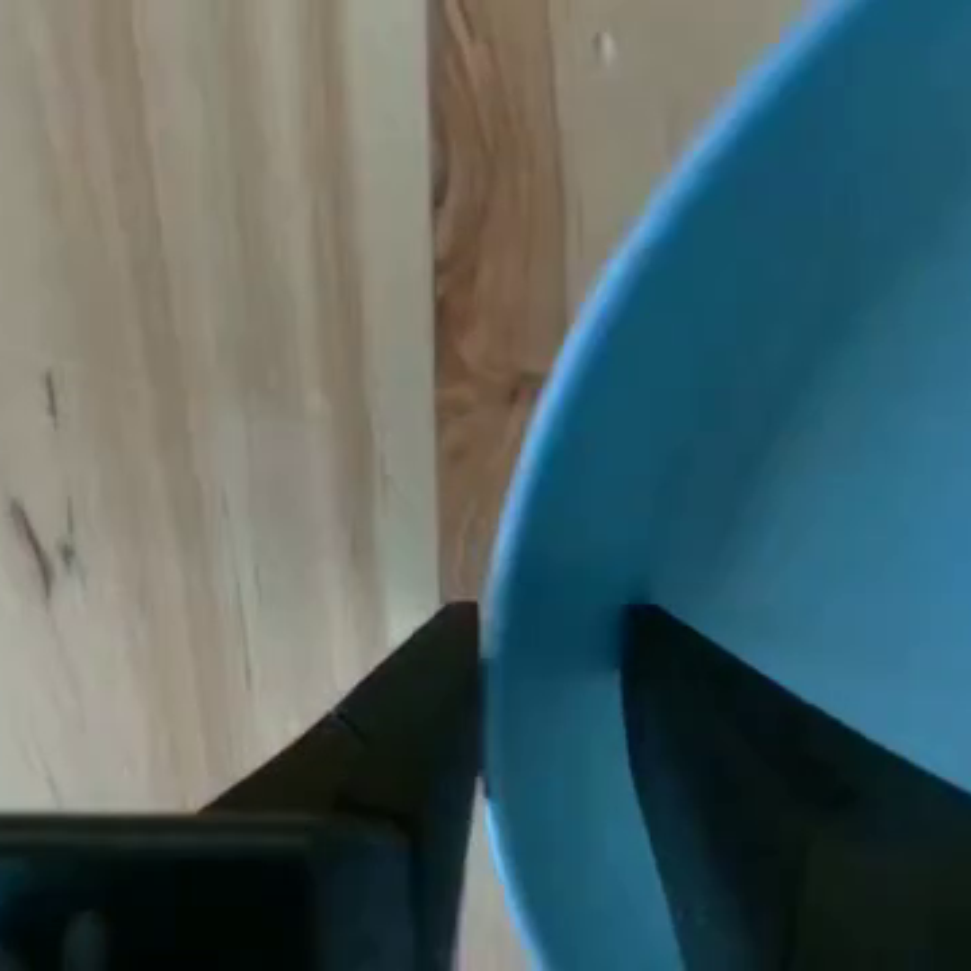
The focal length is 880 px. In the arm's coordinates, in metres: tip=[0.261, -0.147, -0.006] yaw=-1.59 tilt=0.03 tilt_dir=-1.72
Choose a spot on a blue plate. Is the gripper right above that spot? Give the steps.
Blue plate: at (937, 432)
Going straight down, the gripper lands at: (563, 645)
Error right in the image: about 0.043 m
Error up in the image: about 0.027 m
Image right, in the arm's axes = (cos(yaw), sin(yaw)) = (cos(-1.59), sin(-1.59)) = (-0.019, -1.000)
Image up, in the arm's axes = (-sin(yaw), cos(yaw)) = (1.000, -0.019)
Move = error right * image right + error up * image up = 0.043 * (-0.019, -1.000) + 0.027 * (1.000, -0.019) = (0.026, -0.044) m
Target = tip + move = (0.261, -0.147) + (0.026, -0.044) = (0.287, -0.191) m
Length of the move = sqrt(0.026^2 + (-0.044)^2) = 0.051 m
Lined up (within 0.02 m)? 0.051 >= 0.02, so no
